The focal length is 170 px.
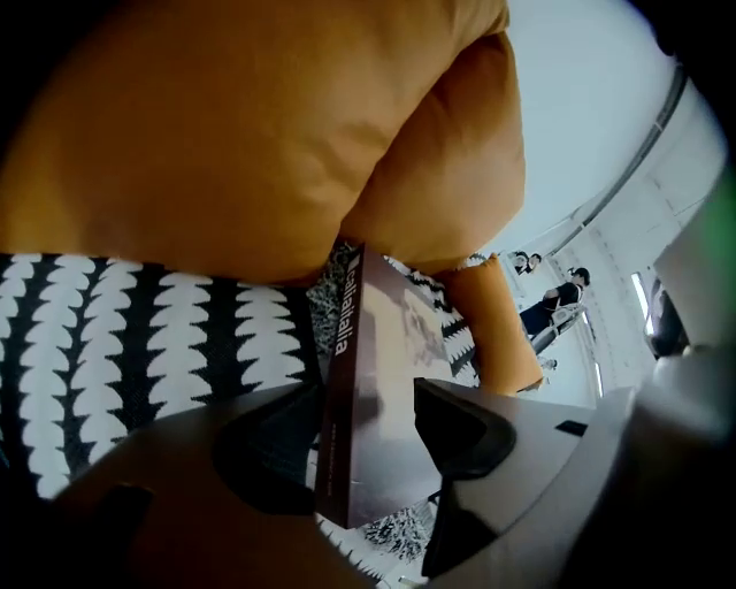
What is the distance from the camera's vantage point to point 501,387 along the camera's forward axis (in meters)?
0.310

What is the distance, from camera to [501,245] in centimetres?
134.1

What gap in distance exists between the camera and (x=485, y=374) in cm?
33.8

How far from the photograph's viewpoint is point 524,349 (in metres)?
0.312

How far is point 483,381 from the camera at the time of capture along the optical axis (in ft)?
1.100

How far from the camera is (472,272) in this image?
15.75 inches

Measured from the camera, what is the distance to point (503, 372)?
0.316m

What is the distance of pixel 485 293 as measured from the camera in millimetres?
374

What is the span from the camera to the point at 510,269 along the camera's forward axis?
1.477m
